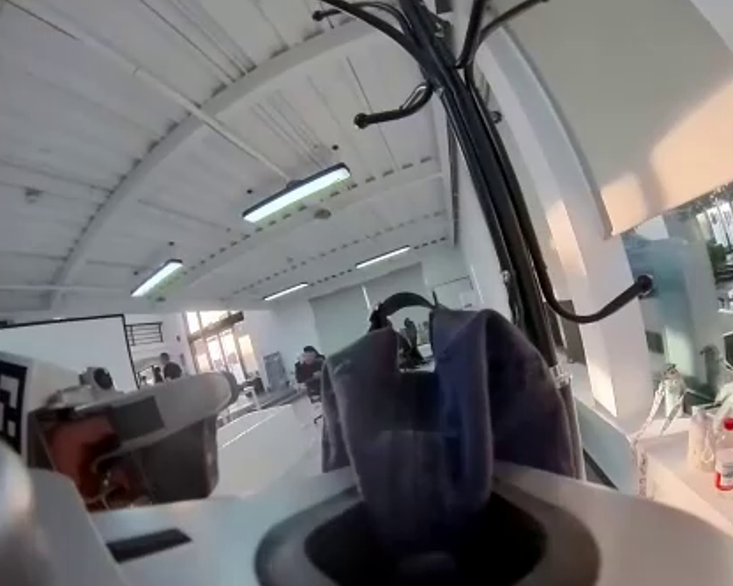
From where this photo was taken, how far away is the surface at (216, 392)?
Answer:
The camera is 6.2in from the surface at (216, 392).
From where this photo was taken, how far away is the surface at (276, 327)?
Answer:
The camera is 192.0in from the surface at (276, 327).
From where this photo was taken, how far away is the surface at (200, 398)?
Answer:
The camera is 5.9in from the surface at (200, 398).
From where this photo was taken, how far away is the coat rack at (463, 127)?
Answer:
The camera is 11.5in from the coat rack at (463, 127).
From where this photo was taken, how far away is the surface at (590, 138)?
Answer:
The camera is 27.5in from the surface at (590, 138).
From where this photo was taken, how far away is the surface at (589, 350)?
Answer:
The camera is 35.2in from the surface at (589, 350).
